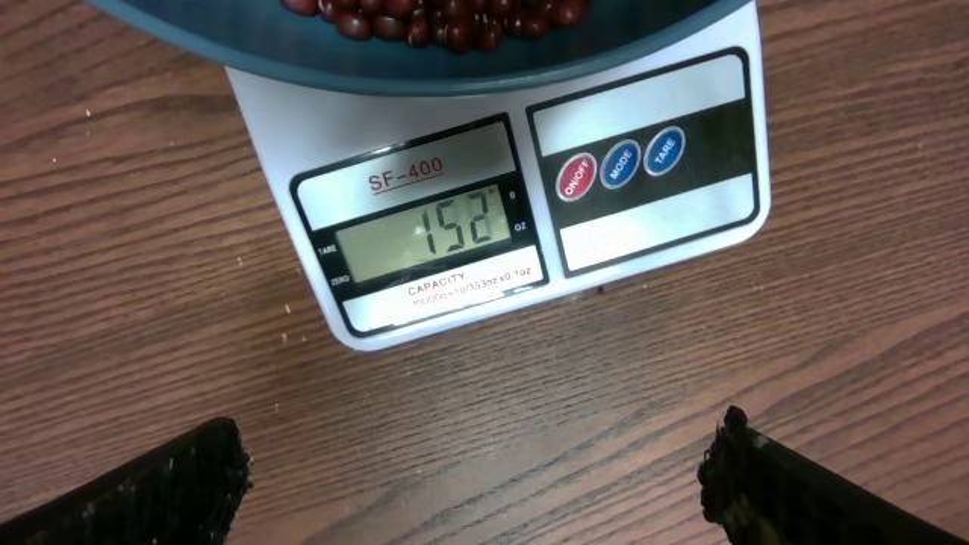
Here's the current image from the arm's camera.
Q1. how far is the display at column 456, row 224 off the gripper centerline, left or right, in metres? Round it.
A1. 0.01m to the left

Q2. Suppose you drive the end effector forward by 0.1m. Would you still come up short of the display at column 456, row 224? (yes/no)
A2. no

